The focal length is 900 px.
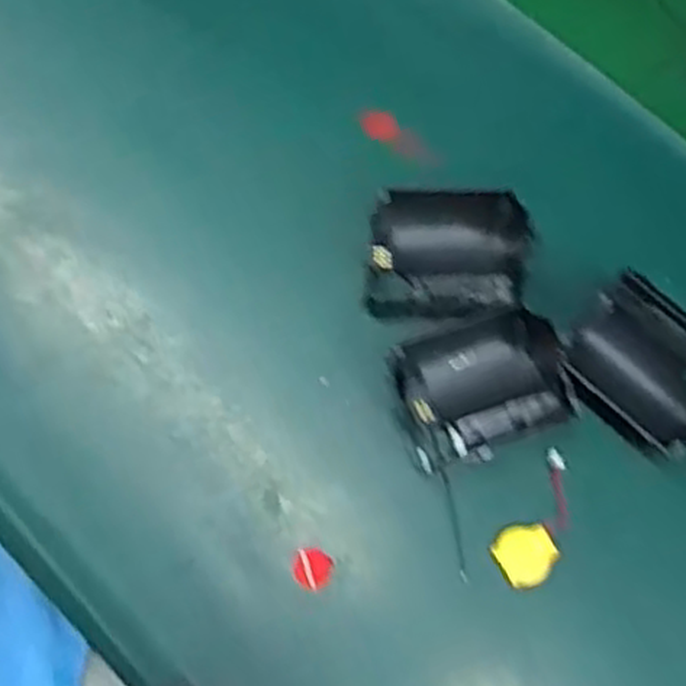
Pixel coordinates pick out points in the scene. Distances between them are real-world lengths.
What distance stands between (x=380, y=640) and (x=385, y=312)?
139 mm

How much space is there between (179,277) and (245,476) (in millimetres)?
99

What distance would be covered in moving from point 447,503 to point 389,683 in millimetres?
75

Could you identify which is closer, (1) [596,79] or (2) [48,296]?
(2) [48,296]

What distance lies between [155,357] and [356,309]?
3.74 inches

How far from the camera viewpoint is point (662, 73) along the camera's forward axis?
0.471 m

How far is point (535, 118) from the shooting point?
1.466ft

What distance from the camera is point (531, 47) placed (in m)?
0.450

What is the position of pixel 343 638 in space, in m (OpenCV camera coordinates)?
(-0.001, 0.120, 0.385)

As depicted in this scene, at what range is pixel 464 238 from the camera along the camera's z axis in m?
0.416

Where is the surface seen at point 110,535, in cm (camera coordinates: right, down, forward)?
(-9.8, 8.0, 38.1)

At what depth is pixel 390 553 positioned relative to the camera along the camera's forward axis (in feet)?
1.286

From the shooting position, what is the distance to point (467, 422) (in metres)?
0.398

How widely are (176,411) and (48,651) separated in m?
0.137

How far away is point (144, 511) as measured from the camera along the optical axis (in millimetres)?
386

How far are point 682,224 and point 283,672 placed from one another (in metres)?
0.275

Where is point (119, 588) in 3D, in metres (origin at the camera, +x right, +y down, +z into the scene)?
(-0.093, 0.100, 0.376)

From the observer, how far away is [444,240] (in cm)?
41.6

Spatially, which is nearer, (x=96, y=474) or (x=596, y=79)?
(x=96, y=474)

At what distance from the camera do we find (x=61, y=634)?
17.64 inches

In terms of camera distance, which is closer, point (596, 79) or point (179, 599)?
point (179, 599)
